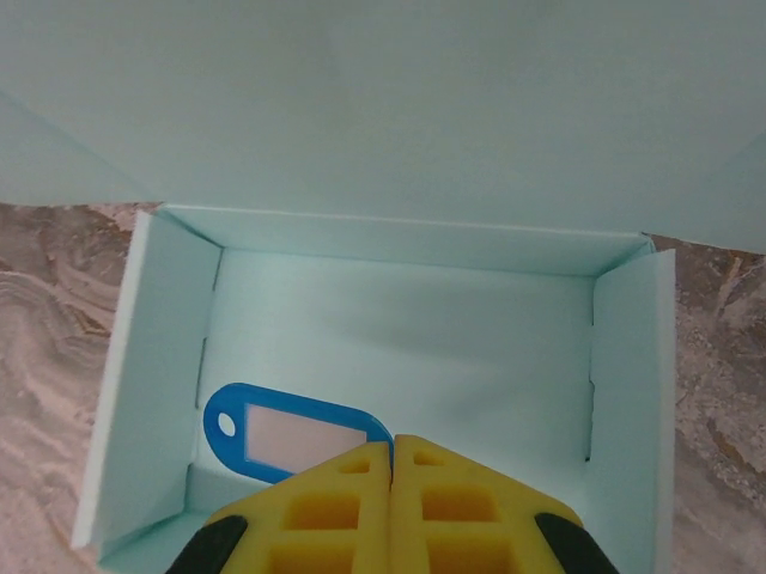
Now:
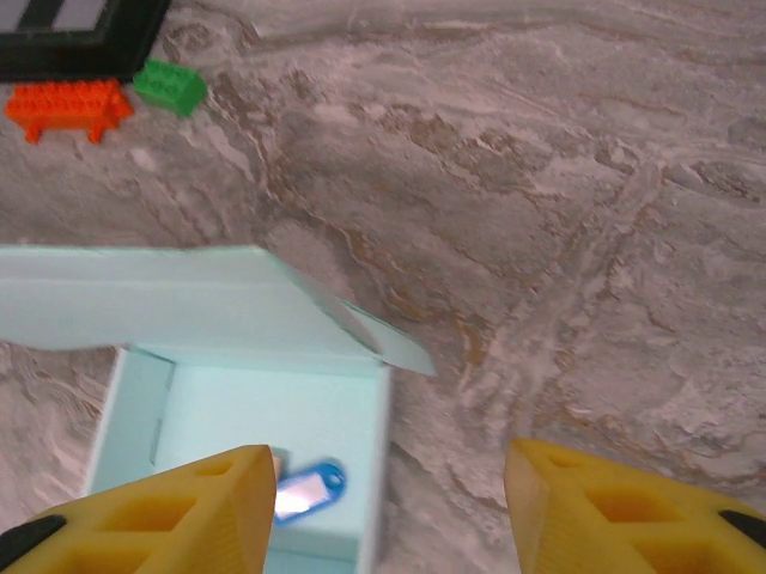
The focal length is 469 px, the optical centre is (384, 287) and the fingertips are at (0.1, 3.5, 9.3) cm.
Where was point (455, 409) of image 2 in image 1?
[715, 330]
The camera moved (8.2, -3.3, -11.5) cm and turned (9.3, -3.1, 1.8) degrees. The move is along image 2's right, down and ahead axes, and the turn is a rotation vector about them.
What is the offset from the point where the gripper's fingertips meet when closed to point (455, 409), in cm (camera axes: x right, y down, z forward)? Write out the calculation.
Same point in image 1: (715, 330)
Lens distortion: small
Without the rotation = (715, 330) rotated by (-9.3, 3.1, -1.8) degrees = (767, 400)
Disparity in x = 767 - 455 = 312 px
Pixels from centre = 767 - 384 = 383 px
Depth = (focal length * move right - pixels from centre * move ahead) / disparity = (469 * 8.2 - 383 * (-11.5)) / 312 = (3845.8 - (-4404.5)) / 312 = 8250.3 / 312 = 26.4 cm
Right of the camera = (x - centre x) * depth / focal length = (455 - 384) * 26.4 / 469 = 4.0 cm
Down from the camera = (y - centre y) * depth / focal length = (409 - 287) * 26.4 / 469 = 6.9 cm
Offset = (right, down, depth) - fingertips = (4.0, 6.9, 26.4) - (0.1, 3.5, 9.3) = (3.9, 3.4, 17.1) cm
Between the fingers? no
